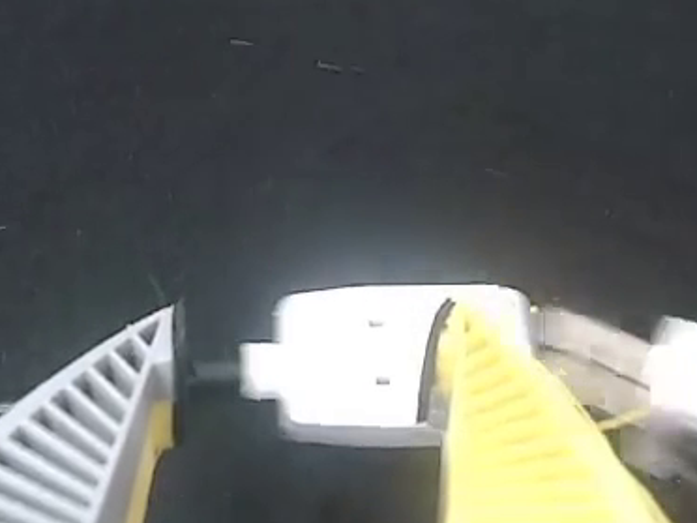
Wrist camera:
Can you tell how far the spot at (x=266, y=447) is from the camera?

184 millimetres

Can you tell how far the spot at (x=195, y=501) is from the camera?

176 millimetres

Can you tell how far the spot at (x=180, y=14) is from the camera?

231 millimetres

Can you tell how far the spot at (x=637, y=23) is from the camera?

265 millimetres

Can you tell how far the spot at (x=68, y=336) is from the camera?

185 millimetres

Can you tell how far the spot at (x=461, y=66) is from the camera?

243 millimetres

